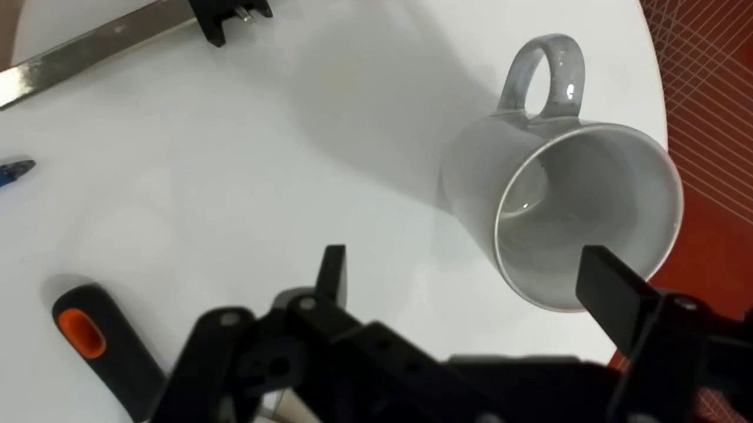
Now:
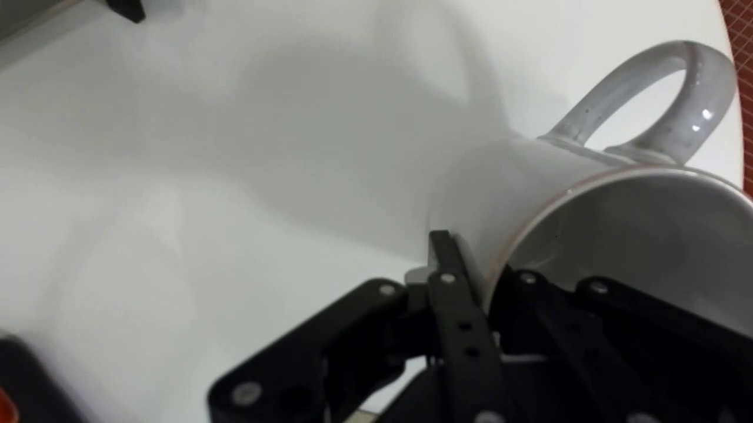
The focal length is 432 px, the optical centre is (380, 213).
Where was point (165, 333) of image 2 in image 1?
[215, 287]
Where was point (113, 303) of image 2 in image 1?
[177, 261]
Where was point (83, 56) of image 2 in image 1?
[172, 70]
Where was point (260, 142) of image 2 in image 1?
[303, 144]
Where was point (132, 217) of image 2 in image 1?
[198, 195]
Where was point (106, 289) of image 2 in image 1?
[172, 251]
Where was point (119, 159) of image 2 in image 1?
[192, 150]
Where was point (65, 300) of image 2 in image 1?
[139, 257]
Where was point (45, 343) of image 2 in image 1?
[120, 290]
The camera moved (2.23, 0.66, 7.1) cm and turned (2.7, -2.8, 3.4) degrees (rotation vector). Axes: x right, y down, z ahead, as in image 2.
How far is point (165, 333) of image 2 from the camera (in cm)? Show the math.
Match in image 1: (215, 287)
Lens distortion: small
Corrected for the turn = (215, 287) rotated by (-2.7, 2.8, -3.4) degrees = (243, 316)
Disparity in x = 243 - 165 = 78 px
Pixels from centre = 243 - 380 = -137 px
Depth = (focal length * move right - pixels from centre * move ahead) / disparity = (432 * 2.23 - (-137) * 7.1) / 78 = (963.36 - (-972.7)) / 78 = 1936.06 / 78 = 24.8 cm
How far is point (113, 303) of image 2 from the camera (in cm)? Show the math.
Match in image 1: (177, 261)
Lens distortion: small
Corrected for the turn = (177, 261) rotated by (-2.7, 2.8, -3.4) degrees = (205, 292)
Disparity in x = 205 - 113 = 92 px
Pixels from centre = 205 - 380 = -175 px
Depth = (focal length * move right - pixels from centre * move ahead) / disparity = (432 * 2.23 - (-175) * 7.1) / 92 = (963.36 - (-1242.5)) / 92 = 2205.86 / 92 = 24.0 cm
